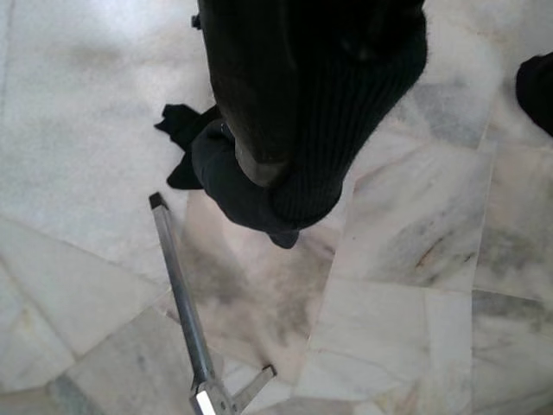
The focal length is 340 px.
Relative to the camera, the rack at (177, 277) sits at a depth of 0.477 m.
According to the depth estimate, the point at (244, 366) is 0.699 m from the camera.
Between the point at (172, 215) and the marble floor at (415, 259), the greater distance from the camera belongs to the marble floor at (415, 259).
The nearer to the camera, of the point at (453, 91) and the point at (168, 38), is the point at (168, 38).
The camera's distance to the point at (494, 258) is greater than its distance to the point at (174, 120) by 0.165 m.
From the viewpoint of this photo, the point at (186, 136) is 0.574 m away.
